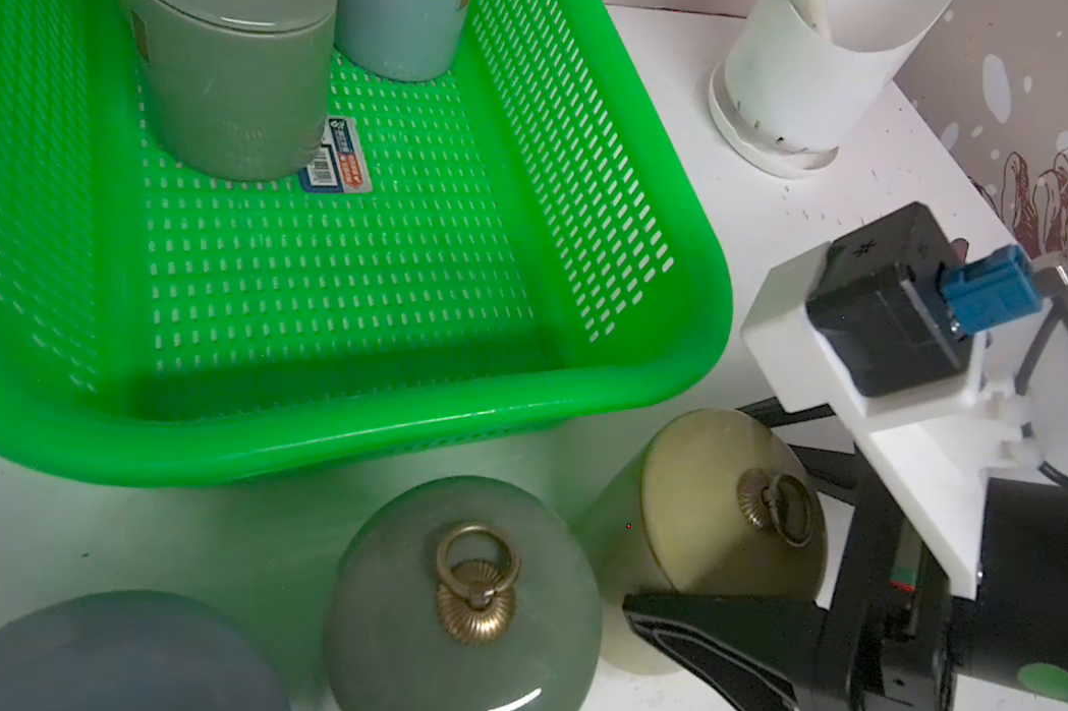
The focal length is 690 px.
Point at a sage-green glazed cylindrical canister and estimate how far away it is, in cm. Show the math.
Location: (466, 677)
Edge pixels: (332, 598), (597, 661)
Span in the image = sqrt((597 - 332)**2 + (661 - 598)**2) = 272 px
Actual span ~ 7.6 cm
Distance from the camera = focal length * actual span / span in the image = 690 * 7.6 / 272 = 19.3 cm
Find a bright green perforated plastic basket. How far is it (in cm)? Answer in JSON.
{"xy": [296, 445], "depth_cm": 18.8}
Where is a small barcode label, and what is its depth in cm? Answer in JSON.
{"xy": [334, 161], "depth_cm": 36.2}
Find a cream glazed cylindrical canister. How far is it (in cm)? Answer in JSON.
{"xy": [722, 509], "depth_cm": 24.0}
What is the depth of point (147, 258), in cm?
29.8
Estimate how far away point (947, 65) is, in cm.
74.9
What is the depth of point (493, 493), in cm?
21.4
